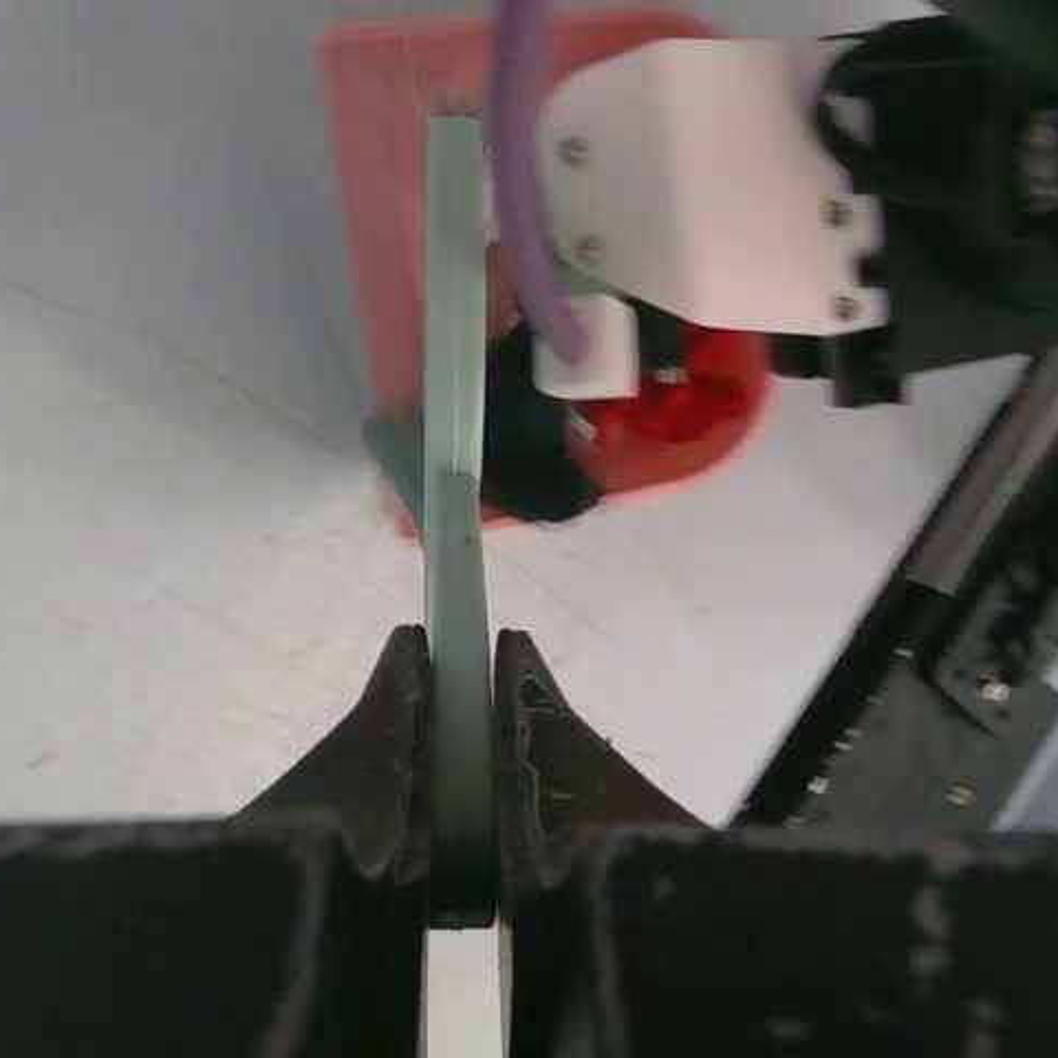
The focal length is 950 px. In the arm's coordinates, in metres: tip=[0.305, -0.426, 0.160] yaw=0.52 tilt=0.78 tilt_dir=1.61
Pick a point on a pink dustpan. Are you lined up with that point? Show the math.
Pink dustpan: at (402, 67)
Spot straight below the gripper: (280, 501)
Error right in the image ~ 0.033 m
Error up in the image ~ 0.117 m
Image right, in the arm's axes = (cos(yaw), sin(yaw)) = (cos(0.52), sin(0.52)) = (0.868, 0.497)
Image up, in the arm's axes = (-sin(yaw), cos(yaw)) = (-0.497, 0.868)
Move = error right * image right + error up * image up = 0.033 * (0.868, 0.497) + 0.117 * (-0.497, 0.868) = (-0.030, 0.118) m
Goal = tip + move = (0.305, -0.426) + (-0.030, 0.118) = (0.275, -0.308) m
Length of the move = sqrt((-0.030)**2 + 0.118**2) = 0.122 m
Lined up (within 0.02 m)? 0.122 >= 0.02, so no
